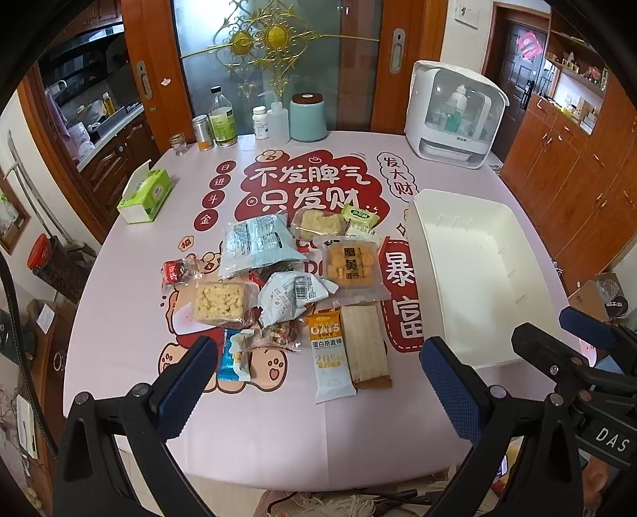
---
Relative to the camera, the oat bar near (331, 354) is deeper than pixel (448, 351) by 22 centimetres.
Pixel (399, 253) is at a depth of 42 centimetres.
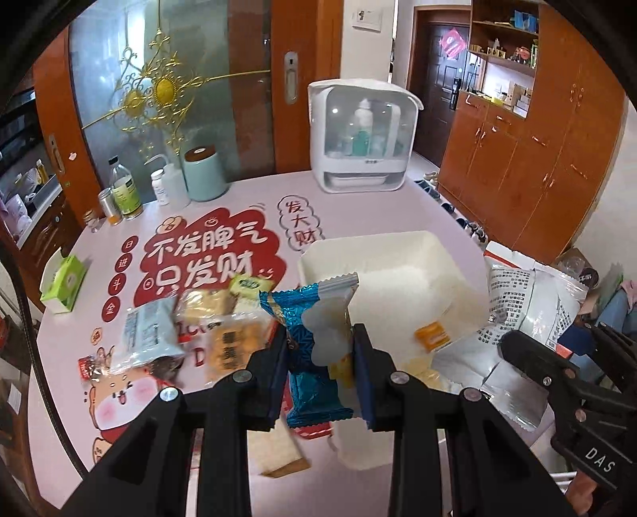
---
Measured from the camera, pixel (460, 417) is 6 centimetres away.
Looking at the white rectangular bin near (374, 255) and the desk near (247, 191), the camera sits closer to the white rectangular bin.
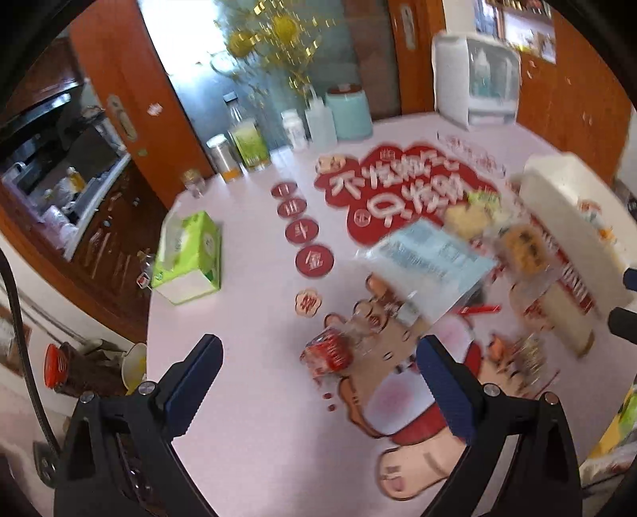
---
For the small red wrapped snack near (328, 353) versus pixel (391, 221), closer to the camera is the small red wrapped snack near (328, 353).
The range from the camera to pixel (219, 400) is 25 centimetres.
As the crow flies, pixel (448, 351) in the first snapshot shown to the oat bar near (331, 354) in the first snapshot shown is 23 centimetres.
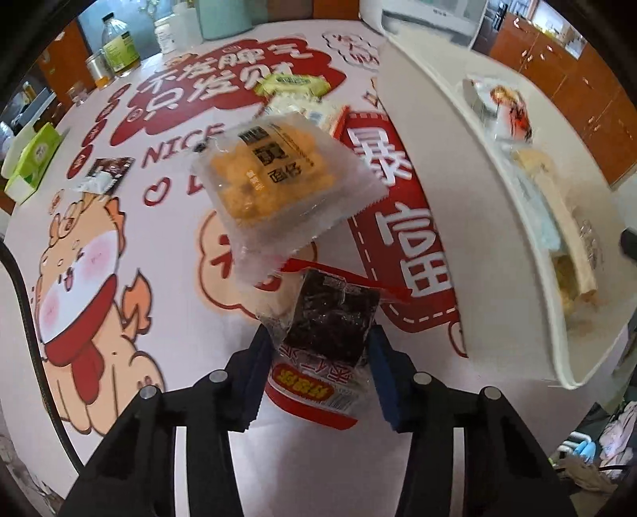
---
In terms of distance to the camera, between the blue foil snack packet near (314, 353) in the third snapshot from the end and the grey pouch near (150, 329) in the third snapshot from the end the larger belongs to the grey pouch.
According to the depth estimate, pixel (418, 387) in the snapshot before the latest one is 22 centimetres from the camera.
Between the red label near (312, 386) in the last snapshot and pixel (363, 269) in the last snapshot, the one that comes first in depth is the red label near (312, 386) in the last snapshot.
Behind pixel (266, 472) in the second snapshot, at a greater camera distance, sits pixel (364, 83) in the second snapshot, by 22 centimetres.
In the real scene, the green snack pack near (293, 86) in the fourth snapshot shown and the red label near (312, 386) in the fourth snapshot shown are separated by 26 centimetres, point to point.
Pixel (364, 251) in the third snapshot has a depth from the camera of 34 centimetres.
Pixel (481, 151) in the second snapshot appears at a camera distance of 143 centimetres.
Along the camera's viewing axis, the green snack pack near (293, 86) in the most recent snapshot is 20 centimetres out.
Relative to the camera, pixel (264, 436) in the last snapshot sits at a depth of 12 centimetres.
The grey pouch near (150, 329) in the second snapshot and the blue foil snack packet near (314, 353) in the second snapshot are 32 centimetres apart.
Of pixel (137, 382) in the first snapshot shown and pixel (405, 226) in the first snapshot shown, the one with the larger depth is pixel (405, 226) in the first snapshot shown.
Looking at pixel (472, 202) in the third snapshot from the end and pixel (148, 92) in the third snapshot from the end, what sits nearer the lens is pixel (148, 92) in the third snapshot from the end.
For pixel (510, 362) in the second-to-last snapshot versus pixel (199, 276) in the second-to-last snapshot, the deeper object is pixel (199, 276) in the second-to-last snapshot.
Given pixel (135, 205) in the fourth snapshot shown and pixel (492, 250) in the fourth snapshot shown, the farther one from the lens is pixel (135, 205) in the fourth snapshot shown.
